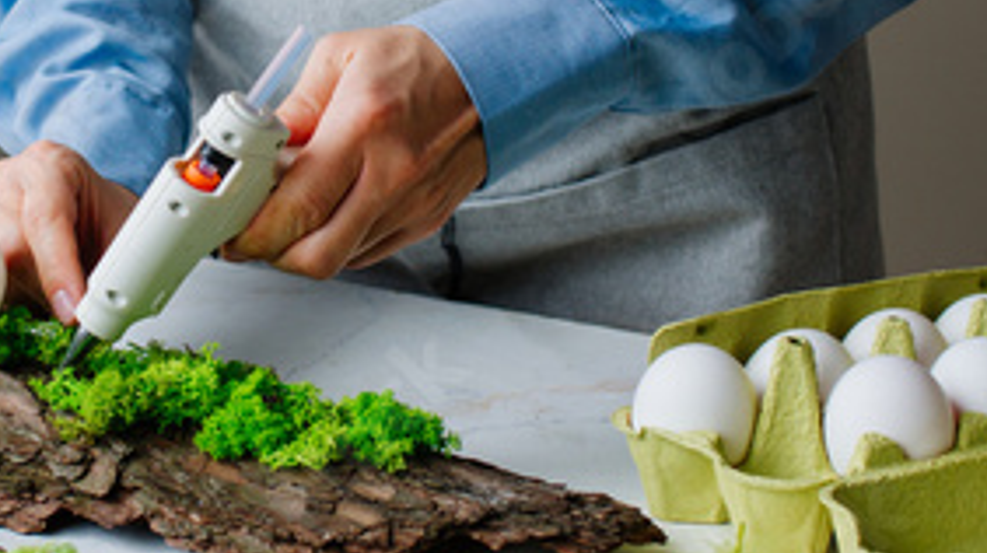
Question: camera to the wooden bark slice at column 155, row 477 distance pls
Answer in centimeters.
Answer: 100 centimeters.

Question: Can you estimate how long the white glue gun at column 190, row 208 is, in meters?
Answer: 0.16 meters.

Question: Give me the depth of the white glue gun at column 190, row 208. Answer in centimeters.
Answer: 106 centimeters.

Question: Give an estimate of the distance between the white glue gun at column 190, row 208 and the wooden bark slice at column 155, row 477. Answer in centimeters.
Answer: 11 centimeters.

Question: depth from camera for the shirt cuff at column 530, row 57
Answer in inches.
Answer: 44 inches.

